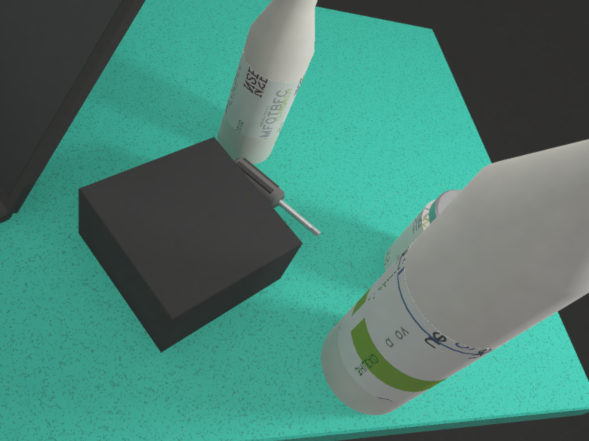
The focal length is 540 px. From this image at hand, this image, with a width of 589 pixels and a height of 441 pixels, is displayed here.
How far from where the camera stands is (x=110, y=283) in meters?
0.45

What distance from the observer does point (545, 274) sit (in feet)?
0.89

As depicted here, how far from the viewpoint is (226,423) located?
41.6 centimetres

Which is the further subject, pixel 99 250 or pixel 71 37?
pixel 99 250

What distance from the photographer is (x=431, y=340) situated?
0.34 m

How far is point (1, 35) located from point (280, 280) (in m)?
0.31

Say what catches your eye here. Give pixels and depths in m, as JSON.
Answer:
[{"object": "box", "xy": [185, 239], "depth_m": 0.419}, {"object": "screwdriver", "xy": [272, 192], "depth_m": 0.530}]

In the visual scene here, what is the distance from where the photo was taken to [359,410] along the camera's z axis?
45.3 centimetres

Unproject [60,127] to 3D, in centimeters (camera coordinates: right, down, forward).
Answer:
(-17.4, -6.9, 40.5)

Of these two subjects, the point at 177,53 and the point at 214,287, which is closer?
the point at 214,287

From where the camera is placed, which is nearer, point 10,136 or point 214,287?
point 214,287

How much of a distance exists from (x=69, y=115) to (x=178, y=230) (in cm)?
11.6

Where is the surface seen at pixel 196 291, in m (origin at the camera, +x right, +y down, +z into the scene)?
(-0.071, 0.052, 0.398)

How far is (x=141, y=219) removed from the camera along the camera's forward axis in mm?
417

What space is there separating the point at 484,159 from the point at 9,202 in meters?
0.55

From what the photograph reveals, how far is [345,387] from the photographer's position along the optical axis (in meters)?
0.44

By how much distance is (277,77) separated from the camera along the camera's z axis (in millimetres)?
475

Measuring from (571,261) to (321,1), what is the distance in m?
2.49
